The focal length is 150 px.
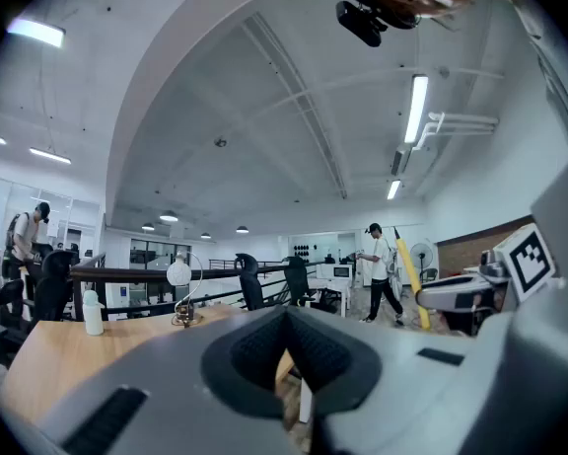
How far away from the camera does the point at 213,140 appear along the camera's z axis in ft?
8.567

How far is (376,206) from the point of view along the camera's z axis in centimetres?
480.0

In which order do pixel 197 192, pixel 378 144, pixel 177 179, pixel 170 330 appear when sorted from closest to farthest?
1. pixel 170 330
2. pixel 378 144
3. pixel 177 179
4. pixel 197 192

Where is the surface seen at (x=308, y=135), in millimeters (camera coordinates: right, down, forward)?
(466, -1804, 2642)

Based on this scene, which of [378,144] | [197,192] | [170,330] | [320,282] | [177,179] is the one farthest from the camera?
[197,192]

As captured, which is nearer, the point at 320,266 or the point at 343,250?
the point at 320,266

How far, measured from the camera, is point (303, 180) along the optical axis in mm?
4220

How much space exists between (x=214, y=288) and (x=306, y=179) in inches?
197.88

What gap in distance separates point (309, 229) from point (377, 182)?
2864mm

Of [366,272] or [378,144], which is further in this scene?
[366,272]

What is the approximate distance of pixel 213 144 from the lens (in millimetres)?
2713

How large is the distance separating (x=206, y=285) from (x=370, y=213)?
6.700 m

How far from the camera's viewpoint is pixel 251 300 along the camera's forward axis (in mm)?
1089

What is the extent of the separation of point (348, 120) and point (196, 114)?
2.623 metres

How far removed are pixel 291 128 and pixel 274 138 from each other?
40.5 centimetres

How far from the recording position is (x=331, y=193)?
16.602ft

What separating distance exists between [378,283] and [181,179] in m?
5.341

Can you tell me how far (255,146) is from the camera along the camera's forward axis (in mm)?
2909

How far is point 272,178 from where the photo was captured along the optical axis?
4087mm

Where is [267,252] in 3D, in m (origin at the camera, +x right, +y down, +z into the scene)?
(-0.666, 1.005, 5.965)

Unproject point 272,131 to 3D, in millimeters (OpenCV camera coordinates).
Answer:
(-220, -1827, 2564)

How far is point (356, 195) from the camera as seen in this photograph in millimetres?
5119
